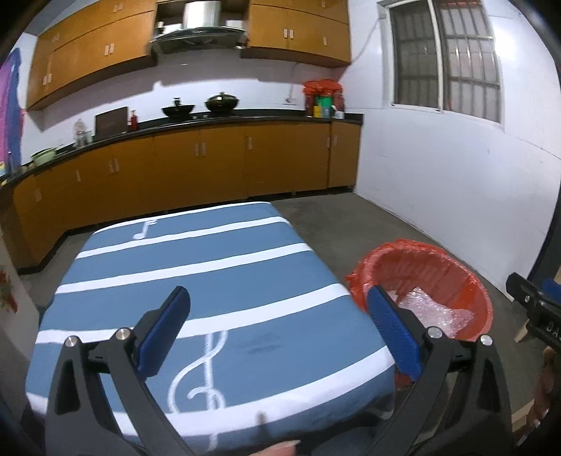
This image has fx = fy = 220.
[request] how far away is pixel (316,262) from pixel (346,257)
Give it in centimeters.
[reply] 91.4
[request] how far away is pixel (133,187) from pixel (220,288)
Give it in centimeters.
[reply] 161.6
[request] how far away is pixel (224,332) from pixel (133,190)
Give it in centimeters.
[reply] 169.5
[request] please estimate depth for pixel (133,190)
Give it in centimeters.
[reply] 143.7
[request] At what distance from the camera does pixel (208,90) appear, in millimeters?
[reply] 1726
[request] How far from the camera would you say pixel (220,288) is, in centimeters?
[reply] 31.0
